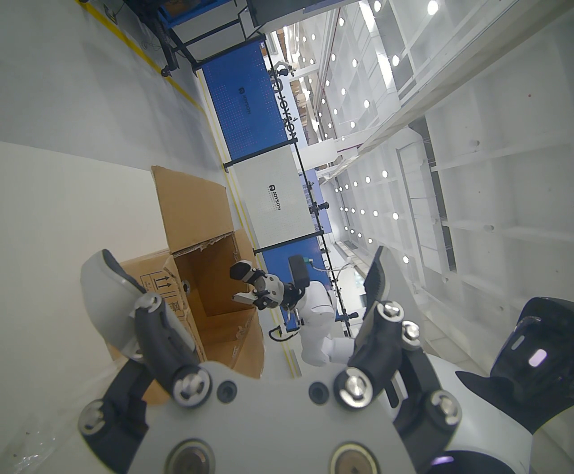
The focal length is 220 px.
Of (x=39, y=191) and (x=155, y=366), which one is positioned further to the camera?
(x=39, y=191)

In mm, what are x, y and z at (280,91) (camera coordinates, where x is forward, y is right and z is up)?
(2921, 84, 2067)

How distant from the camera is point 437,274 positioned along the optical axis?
5398 mm

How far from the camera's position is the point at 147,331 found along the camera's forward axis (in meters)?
0.07

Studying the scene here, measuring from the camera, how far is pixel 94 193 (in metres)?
0.38

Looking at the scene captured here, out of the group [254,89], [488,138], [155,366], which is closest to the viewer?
[155,366]

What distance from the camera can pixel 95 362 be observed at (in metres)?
0.30

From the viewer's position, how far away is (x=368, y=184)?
689.1 cm

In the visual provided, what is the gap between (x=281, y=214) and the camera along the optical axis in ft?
10.67

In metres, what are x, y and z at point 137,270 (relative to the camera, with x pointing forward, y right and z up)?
(0.302, -0.196, -0.043)

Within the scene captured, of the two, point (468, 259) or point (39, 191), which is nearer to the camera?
point (39, 191)

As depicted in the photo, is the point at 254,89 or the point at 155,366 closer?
the point at 155,366

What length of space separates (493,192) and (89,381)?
5545 mm

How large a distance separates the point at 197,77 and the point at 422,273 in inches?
255.70

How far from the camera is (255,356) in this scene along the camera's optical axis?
1.639 ft

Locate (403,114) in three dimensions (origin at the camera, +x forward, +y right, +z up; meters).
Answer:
(4.341, 2.709, 2.648)

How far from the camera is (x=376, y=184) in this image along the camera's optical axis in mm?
6540

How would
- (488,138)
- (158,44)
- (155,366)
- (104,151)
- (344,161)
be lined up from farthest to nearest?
(344,161) → (488,138) → (158,44) → (104,151) → (155,366)

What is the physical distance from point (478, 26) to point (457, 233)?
366.3 centimetres

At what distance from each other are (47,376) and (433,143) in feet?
19.99

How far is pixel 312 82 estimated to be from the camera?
6.57 metres

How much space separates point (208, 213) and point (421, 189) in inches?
236.77

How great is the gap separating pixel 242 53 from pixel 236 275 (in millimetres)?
3658
